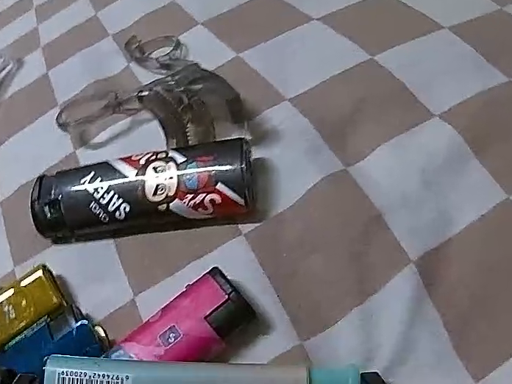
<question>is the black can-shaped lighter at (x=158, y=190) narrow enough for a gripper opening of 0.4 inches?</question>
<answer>nope</answer>
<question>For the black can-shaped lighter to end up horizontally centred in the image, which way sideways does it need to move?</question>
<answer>right</answer>
